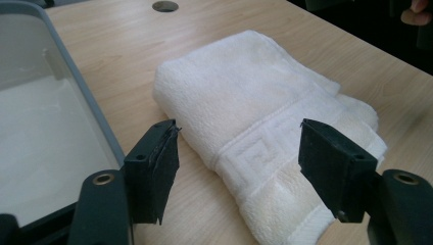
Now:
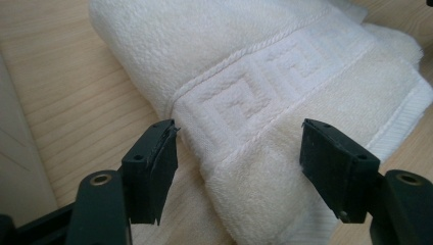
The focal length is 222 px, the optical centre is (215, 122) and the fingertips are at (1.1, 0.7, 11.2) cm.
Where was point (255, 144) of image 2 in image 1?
[270, 182]
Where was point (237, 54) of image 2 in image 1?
[256, 124]
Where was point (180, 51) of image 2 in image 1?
[222, 123]
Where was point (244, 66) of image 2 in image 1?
[261, 132]
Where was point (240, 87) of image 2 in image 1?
[259, 145]
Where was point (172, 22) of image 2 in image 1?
[215, 104]
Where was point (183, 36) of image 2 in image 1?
[223, 113]
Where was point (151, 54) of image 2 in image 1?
[203, 124]
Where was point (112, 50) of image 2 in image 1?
[170, 116]
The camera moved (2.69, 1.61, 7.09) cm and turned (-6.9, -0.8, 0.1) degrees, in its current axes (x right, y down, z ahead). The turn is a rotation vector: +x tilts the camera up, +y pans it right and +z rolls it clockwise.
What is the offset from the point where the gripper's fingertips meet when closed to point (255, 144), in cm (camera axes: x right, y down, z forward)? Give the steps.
Match in image 1: (270, 182)
Lens distortion: small
Corrected for the turn = (270, 182) rotated by (6.9, 0.8, -0.1) degrees = (272, 154)
Parallax in x = 272 − 255 = 17 px
Pixels from centre = 272 − 215 = 57 px
Depth = (focal length × move right − pixels from centre × move ahead) ÷ parallax = (222 × 2.69 − 57 × 7.09) ÷ 17 = (597.18 − 404.13) ÷ 17 = 193.05 ÷ 17 = 11.4 cm
Right of the camera = (x − centre x) × depth ÷ focal length = (255 − 215) × 11.4 ÷ 222 = 2.1 cm
Down from the camera = (y − centre y) × depth ÷ focal length = (144 − 122) × 11.4 ÷ 222 = 1.1 cm
From the fingertips = (right, down, depth) − fingertips = (2.1, 1.1, 11.4) − (1.1, 0.7, 11.2) = (1.0, 0.4, 0.2) cm
Would the fingertips close on that exact spot? yes
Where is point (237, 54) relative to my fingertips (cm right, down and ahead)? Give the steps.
Match in image 1: (256, 124)
Lens distortion: small
Corrected for the turn = (256, 124) rotated by (6.9, 0.8, -0.1) degrees = (259, 97)
Parallax in y = 97 − 54 = 43 px
Pixels from centre = 97 − 122 = -25 px
Depth = (focal length × move down − pixels from centre × move ahead) ÷ parallax = (222 × 1.61 − (-25) × 7.09) ÷ 43 = (357.42 − (-177.25)) ÷ 43 = 534.67 ÷ 43 = 12.4 cm
Right of the camera = (x − centre x) × depth ÷ focal length = (237 − 215) × 12.4 ÷ 222 = 1.2 cm
Down from the camera = (y − centre y) × depth ÷ focal length = (54 − 122) × 12.4 ÷ 222 = -3.8 cm
From the fingertips = (right, down, depth) − fingertips = (1.2, -3.8, 12.4) − (1.1, 0.7, 11.2) = (0.1, -4.5, 1.2) cm
Would the fingertips close on that exact spot? no
